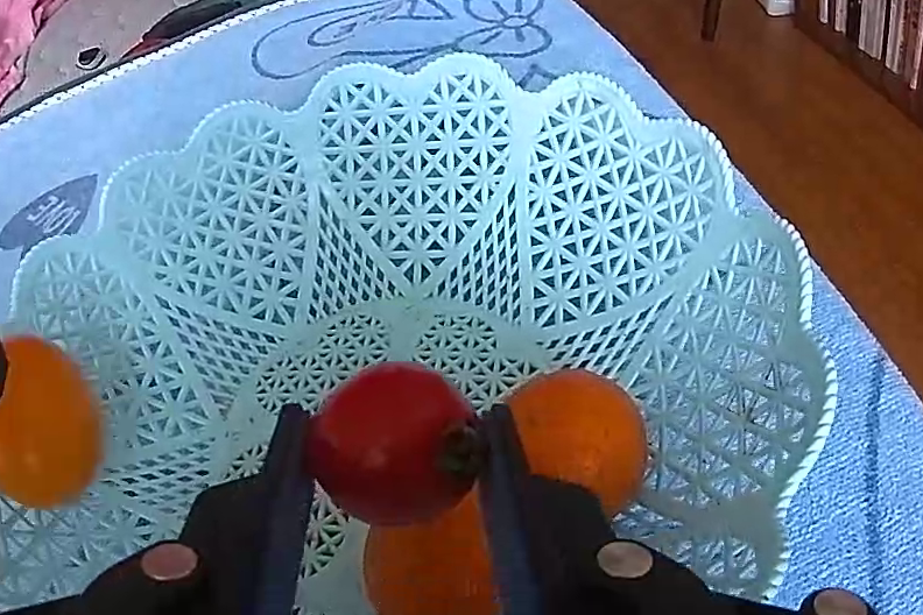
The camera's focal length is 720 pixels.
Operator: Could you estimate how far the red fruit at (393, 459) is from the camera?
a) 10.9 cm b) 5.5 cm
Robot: a
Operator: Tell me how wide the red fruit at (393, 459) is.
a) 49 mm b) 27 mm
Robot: b
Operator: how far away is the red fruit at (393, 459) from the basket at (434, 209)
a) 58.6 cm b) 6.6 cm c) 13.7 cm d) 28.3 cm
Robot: c
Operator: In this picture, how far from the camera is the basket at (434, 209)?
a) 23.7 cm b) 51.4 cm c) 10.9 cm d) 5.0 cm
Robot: a
